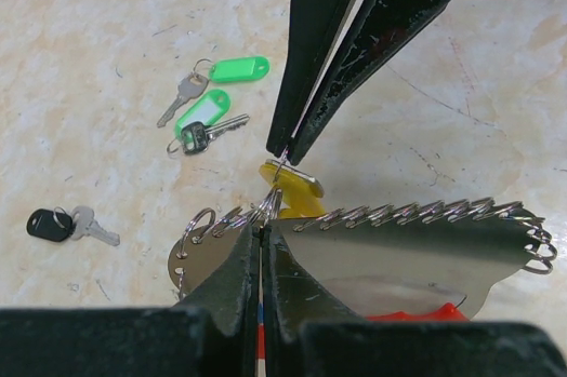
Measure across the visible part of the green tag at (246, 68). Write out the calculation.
Actual size ≈ 4.7 cm
Opposite edges: (209, 72), (268, 67)
Size in pixels = √((268 - 209)² + (72 - 67)²) = 59 px
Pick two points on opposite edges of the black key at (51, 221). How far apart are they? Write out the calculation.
Actual size ≈ 2.1 cm
Opposite edges: (47, 239), (54, 211)
Size in pixels = √((54 - 47)² + (239 - 211)²) = 29 px
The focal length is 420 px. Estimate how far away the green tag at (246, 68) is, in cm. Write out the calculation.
Depth = focal length × actual size / size in pixels = 420 × 4.7 / 59 = 33.5 cm
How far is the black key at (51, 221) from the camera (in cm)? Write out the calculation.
Depth = focal length × actual size / size in pixels = 420 × 2.1 / 29 = 30.4 cm
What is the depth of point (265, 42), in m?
0.326
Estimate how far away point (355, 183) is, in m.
0.254
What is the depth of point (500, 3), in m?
0.272
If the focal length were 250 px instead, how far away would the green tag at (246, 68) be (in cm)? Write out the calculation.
Depth = focal length × actual size / size in pixels = 250 × 4.7 / 59 = 19.9 cm
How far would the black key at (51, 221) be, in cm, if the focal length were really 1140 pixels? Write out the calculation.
Depth = focal length × actual size / size in pixels = 1140 × 2.1 / 29 = 82.6 cm
